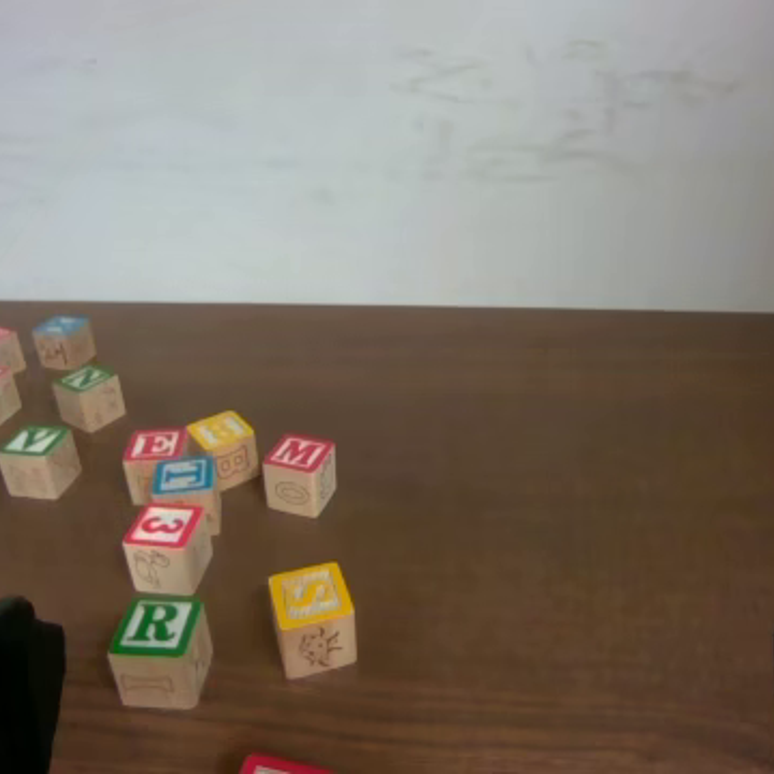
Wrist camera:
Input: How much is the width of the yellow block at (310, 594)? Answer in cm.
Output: 3cm
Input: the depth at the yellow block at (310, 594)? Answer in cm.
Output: 29cm
